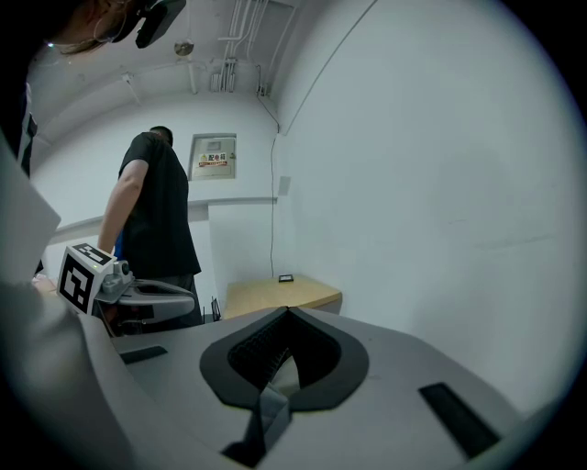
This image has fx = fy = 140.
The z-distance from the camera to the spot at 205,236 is 1204 millimetres.
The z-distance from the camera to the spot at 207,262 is 1205 millimetres.
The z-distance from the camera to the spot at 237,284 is 1038 millimetres.
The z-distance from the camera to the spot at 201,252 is 1188 millimetres.
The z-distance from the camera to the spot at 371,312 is 534 millimetres.
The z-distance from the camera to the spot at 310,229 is 976 millimetres.
